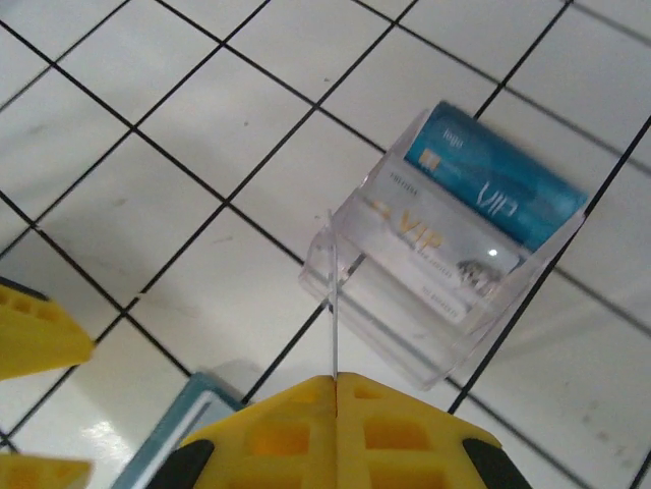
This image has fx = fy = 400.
Give me the width of the white VIP card near (x=427, y=245), please. Give it in centimeters. -> 5.7 cm
Find the real distance, not the image one, between the blue card near (x=498, y=178) and the white VIP card near (x=427, y=245). Give it in centimeters. -> 5.1 cm
Can you estimate how long the white VIP card near (x=427, y=245) is, in centimeters? -> 9.0 cm
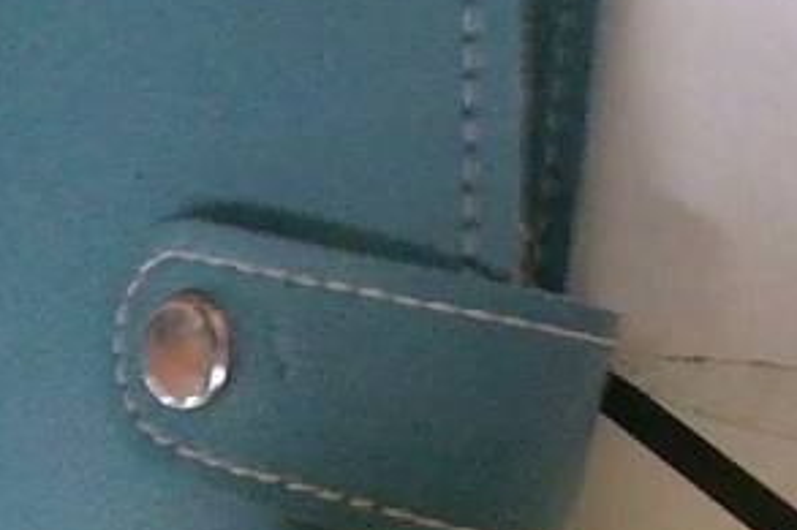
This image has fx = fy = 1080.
Give me the width of the strap, please. Give it in centimeters. -> 2.0 cm
Find the real distance, not the image one, between the holder near (x=150, y=61) and the strap near (x=395, y=400). Give it in centimeters. -> 3.6 cm
Can you estimate how long the strap is, in centimeters? -> 3.8 cm
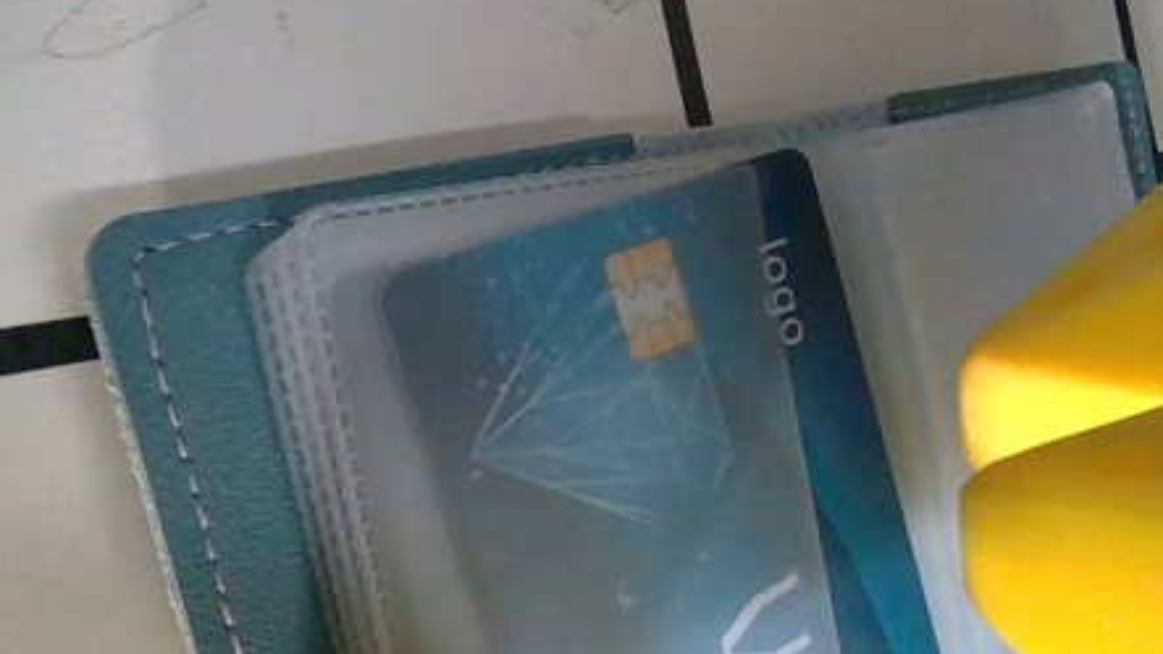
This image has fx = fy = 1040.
Find the real distance, not the image one, between the gold chip near (x=641, y=300) and the card holder near (x=190, y=563). Give it in centimeters. -> 5.0 cm
Can you estimate how long the gold chip is, in centimeters? -> 1.1 cm
